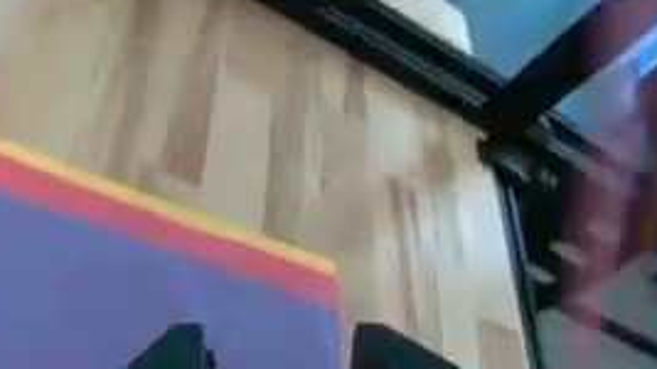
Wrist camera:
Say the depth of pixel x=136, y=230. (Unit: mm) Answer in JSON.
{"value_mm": 433}
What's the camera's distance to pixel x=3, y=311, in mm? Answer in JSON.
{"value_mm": 352}
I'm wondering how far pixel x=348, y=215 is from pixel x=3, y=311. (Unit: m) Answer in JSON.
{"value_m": 0.269}
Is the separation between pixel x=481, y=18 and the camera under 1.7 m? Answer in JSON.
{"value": true}
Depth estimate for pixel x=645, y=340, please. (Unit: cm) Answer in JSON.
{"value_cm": 231.8}
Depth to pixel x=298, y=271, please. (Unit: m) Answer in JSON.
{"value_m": 0.497}
